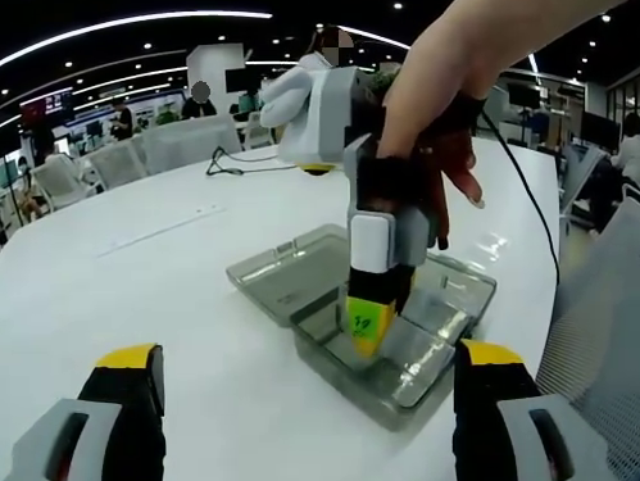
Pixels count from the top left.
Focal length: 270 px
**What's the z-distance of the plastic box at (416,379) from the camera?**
approx. 191 millimetres

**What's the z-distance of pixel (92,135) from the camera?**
approx. 3709 millimetres

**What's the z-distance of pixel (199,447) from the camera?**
approx. 138 millimetres

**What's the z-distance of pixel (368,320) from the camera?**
approx. 163 millimetres

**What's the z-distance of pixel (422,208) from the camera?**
approx. 149 millimetres

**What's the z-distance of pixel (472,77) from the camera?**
approx. 119 millimetres

